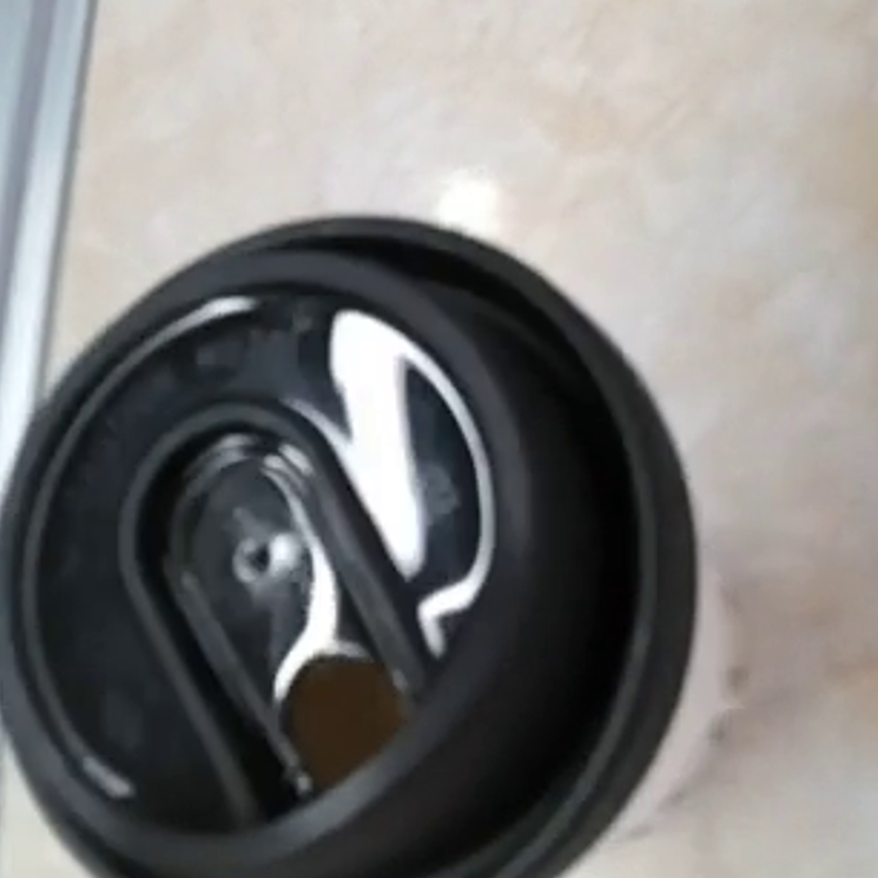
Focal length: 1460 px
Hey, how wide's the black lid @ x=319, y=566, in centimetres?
7.9 centimetres

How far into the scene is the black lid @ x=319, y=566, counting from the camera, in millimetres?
154 millimetres

